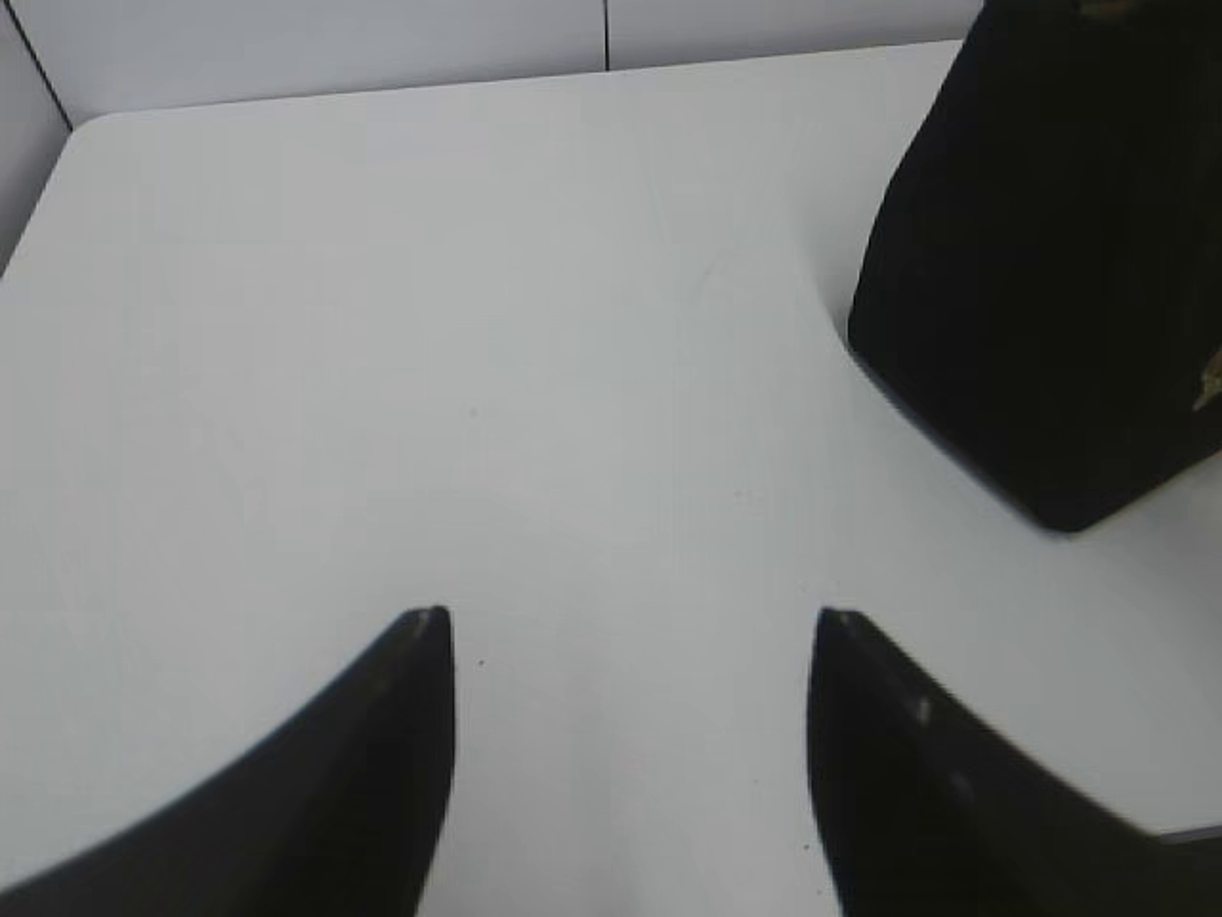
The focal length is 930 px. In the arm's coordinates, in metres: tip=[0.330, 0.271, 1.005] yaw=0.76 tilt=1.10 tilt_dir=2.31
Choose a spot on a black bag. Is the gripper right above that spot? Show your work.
Black bag: pixel (1051, 289)
Going straight down, the gripper lands: below the picture
Gap right in the picture ≈ 0.152 m
Gap up in the picture ≈ 0.203 m
Picture right, in the arm's axes = (cos(yaw), sin(yaw)) = (cos(0.76), sin(0.76)) = (0.725, 0.689)
Picture up, in the arm's axes = (-sin(yaw), cos(yaw)) = (-0.689, 0.725)
Move = gap right × picture right + gap up × picture up = 0.152 × (0.725, 0.689) + 0.203 × (-0.689, 0.725) = (-0.030, 0.252) m
Target = tip + move = (0.330, 0.271) + (-0.030, 0.252) = (0.300, 0.523) m
Distance to move = √((-0.030)² + 0.252²) = 0.254 m
Lined up (within 0.02 m)? 0.254 ≥ 0.02, so no
